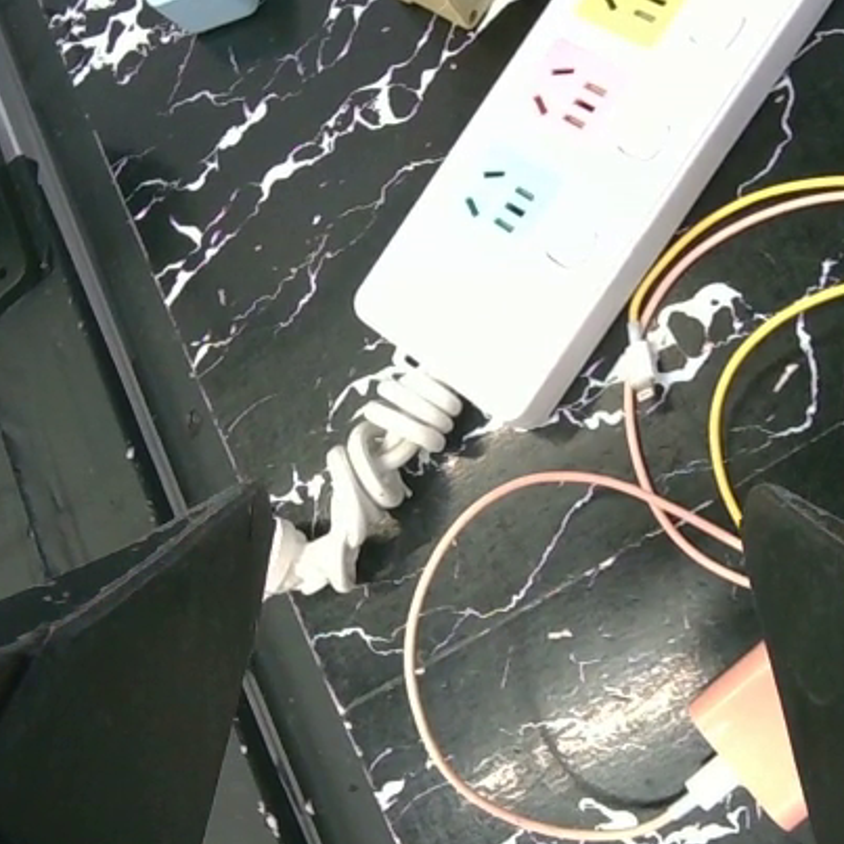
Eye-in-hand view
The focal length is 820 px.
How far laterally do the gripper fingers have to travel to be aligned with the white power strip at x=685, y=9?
5.8 centimetres to the right.
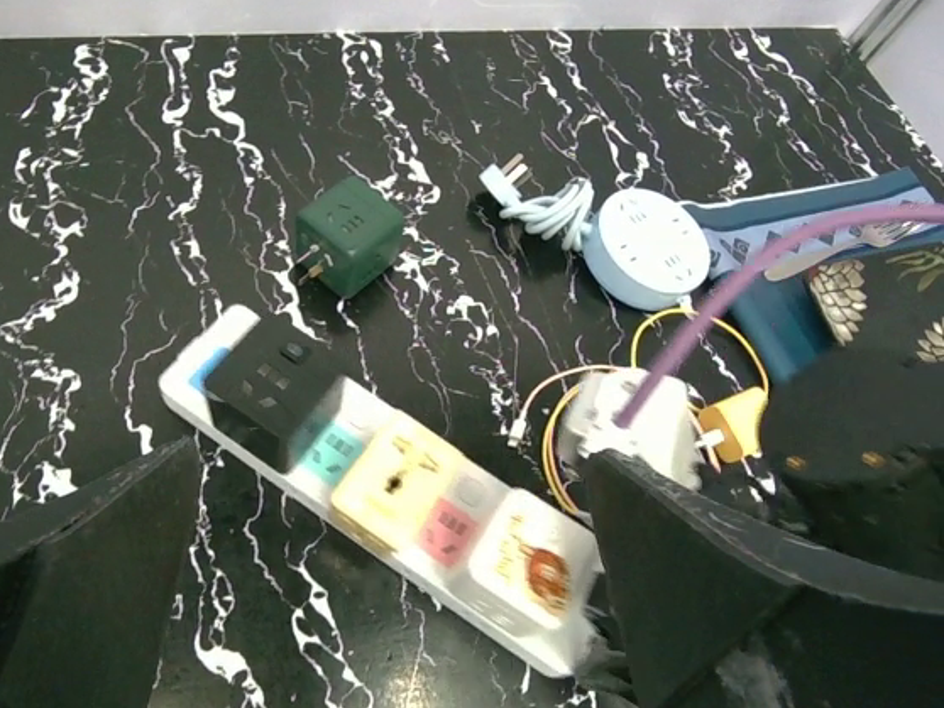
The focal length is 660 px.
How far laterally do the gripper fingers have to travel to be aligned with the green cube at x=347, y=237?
3.9 centimetres to the left.
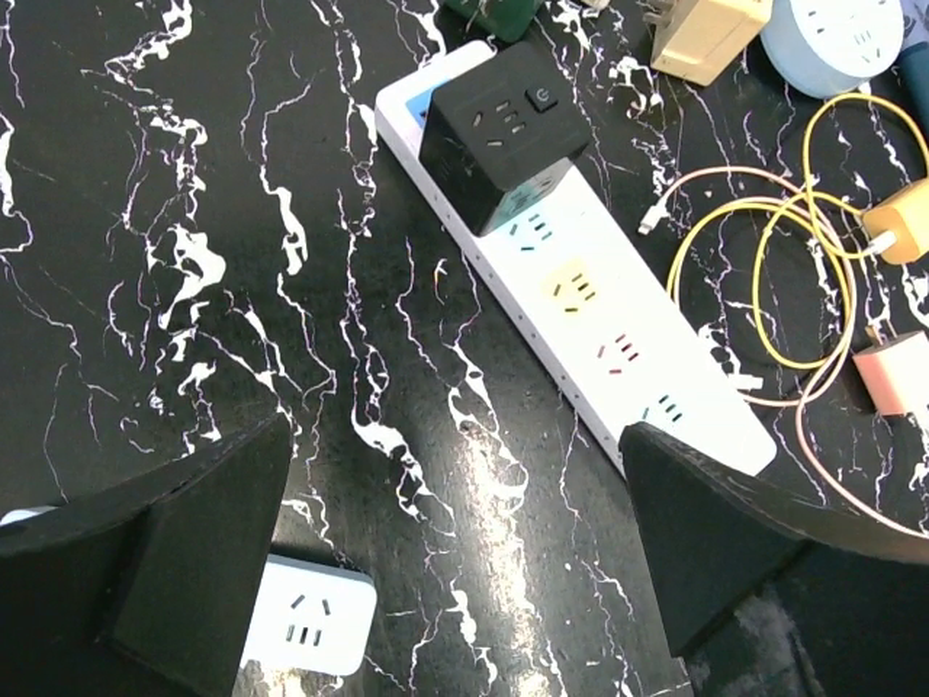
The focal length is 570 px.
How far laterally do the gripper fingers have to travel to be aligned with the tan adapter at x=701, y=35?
14.7 centimetres to the right.
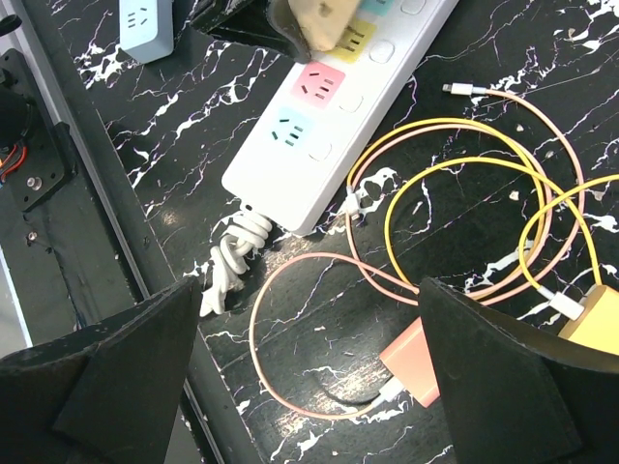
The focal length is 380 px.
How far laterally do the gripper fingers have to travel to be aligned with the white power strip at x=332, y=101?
1.6 centimetres to the right.
